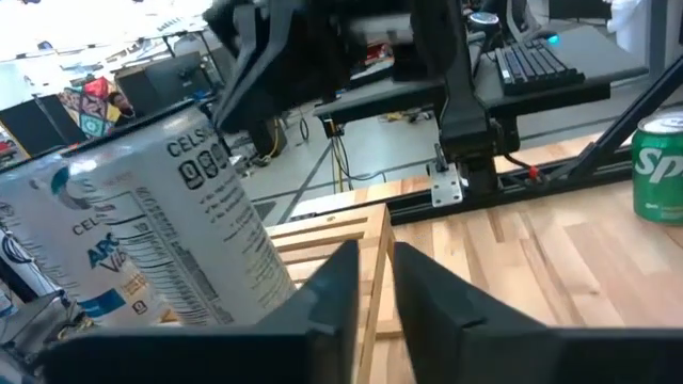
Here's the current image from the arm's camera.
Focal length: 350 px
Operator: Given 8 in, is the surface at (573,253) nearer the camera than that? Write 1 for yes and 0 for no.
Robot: 0
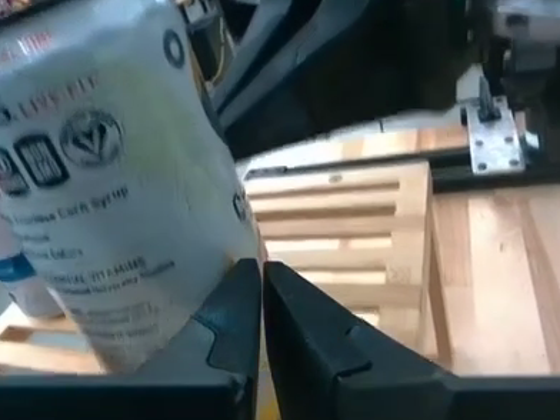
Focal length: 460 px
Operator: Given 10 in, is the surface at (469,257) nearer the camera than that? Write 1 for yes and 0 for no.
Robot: 0
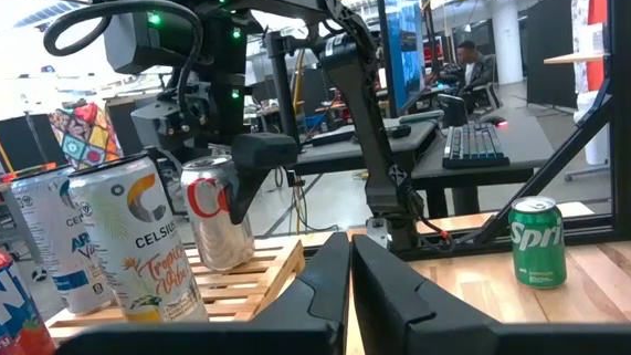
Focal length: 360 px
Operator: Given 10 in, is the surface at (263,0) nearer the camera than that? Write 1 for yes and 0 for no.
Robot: 0
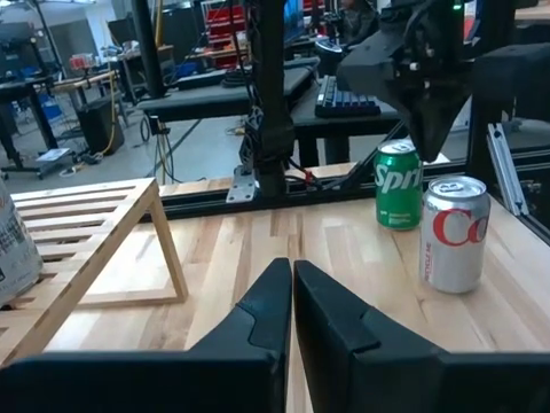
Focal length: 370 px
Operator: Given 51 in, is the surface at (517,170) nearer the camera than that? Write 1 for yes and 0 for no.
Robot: 1
